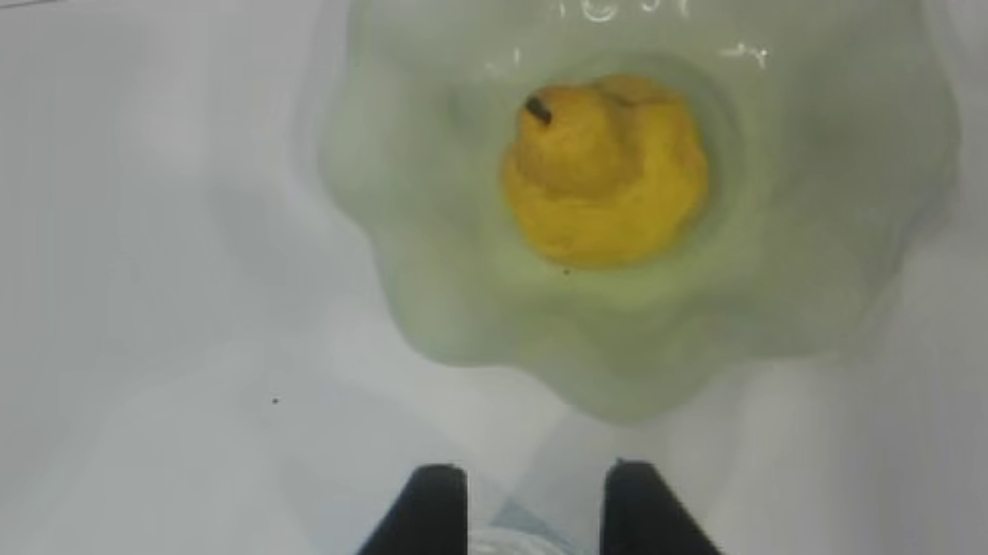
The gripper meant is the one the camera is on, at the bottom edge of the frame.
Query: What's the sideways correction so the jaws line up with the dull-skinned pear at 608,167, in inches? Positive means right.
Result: 1.1
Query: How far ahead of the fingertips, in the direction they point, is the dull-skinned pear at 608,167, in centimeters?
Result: 21.3
